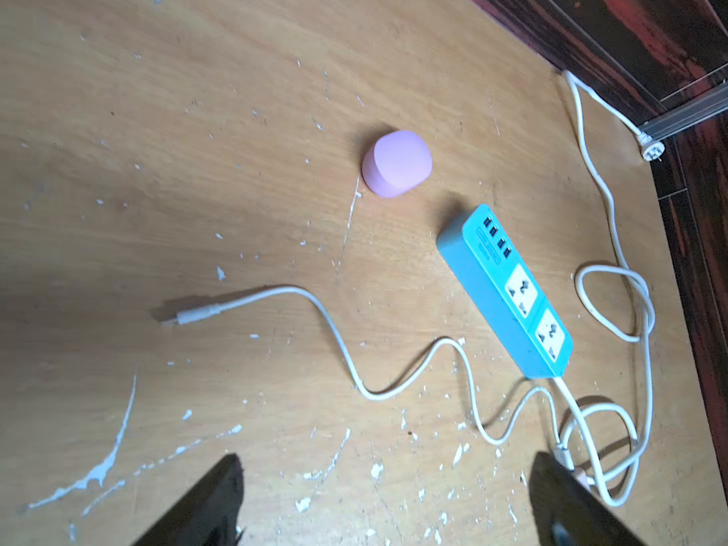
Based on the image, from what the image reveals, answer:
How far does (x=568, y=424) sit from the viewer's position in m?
0.32

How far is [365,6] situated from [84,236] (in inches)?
11.50

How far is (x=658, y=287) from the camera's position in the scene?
528 mm

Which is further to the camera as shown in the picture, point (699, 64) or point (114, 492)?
point (699, 64)

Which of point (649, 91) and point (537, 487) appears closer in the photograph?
point (537, 487)

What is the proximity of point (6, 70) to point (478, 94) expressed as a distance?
1.247 feet

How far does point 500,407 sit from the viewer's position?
11.23 inches

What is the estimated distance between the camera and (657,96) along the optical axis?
60.4cm

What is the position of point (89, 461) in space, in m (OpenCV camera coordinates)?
(-0.120, 0.078, 0.151)

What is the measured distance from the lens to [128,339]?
168mm

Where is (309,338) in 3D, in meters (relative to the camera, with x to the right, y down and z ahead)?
(-0.034, 0.039, 0.214)

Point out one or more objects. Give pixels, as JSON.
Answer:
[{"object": "white cable", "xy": [335, 328]}]

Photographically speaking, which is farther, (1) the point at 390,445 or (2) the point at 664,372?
(2) the point at 664,372

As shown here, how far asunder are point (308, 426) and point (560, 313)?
30.4cm

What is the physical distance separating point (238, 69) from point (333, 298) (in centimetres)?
15.9

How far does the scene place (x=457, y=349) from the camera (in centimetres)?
27.4

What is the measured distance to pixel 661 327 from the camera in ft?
1.65

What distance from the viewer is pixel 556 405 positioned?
325 millimetres
